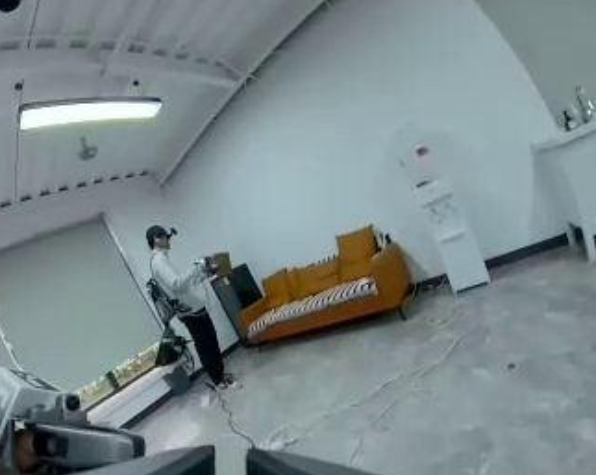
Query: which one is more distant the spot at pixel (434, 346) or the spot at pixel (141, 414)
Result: spot at pixel (141, 414)
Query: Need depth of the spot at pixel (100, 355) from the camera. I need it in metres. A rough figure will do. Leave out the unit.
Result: 2.4
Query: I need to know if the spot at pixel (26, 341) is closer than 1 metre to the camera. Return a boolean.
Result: False
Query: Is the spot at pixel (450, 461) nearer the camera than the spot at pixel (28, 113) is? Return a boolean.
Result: True
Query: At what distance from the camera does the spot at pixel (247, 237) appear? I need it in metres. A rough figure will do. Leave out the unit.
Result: 3.4
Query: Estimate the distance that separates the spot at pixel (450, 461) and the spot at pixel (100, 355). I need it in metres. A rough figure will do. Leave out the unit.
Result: 3.3
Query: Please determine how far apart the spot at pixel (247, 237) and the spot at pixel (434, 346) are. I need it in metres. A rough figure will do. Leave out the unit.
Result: 2.5
